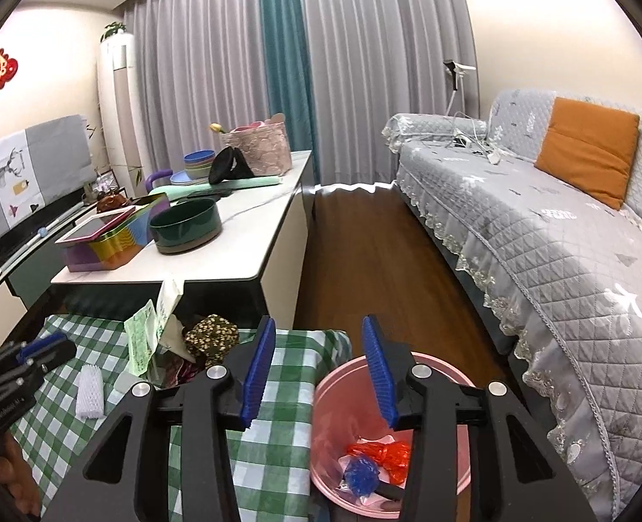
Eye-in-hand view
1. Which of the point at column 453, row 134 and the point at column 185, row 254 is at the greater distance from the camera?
The point at column 453, row 134, it's more distant.
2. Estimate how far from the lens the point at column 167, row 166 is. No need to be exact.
Estimated at 6 ft.
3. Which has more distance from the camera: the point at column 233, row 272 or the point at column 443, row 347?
The point at column 443, row 347, I'd say.
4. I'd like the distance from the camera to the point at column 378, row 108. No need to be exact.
6 ft or so.
